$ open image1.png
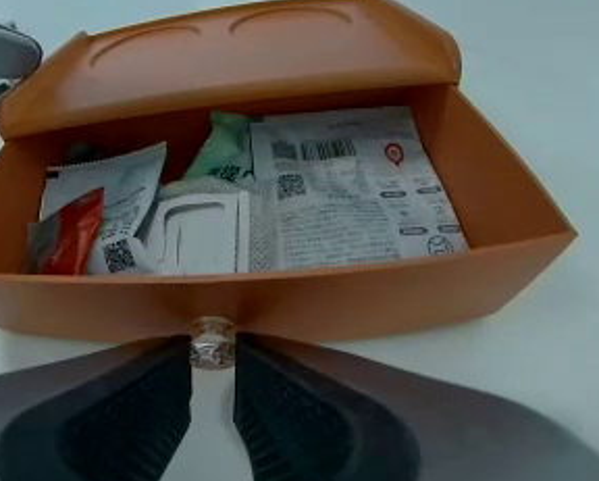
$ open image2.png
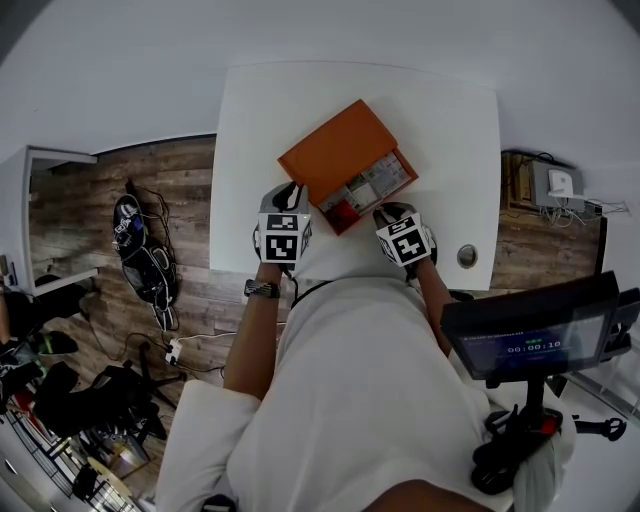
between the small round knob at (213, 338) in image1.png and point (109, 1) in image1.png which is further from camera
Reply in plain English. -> Of the small round knob at (213, 338) in image1.png and point (109, 1) in image1.png, the one farther from the camera is point (109, 1) in image1.png.
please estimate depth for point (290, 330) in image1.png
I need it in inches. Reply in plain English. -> Looking through the camera, point (290, 330) in image1.png is about 5.0 inches away.
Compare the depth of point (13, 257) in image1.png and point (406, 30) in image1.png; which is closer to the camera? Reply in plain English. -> Between point (13, 257) in image1.png and point (406, 30) in image1.png, the one that comes first in depth is point (13, 257) in image1.png.
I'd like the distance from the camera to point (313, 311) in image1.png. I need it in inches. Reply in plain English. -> The z-distance from the camera to point (313, 311) in image1.png is 4.7 inches.
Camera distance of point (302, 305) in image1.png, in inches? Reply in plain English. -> Point (302, 305) in image1.png is at a depth of 4.5 inches.
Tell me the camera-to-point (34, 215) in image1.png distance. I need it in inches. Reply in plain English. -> Along the camera's viewing axis, point (34, 215) in image1.png is 5.1 inches out.
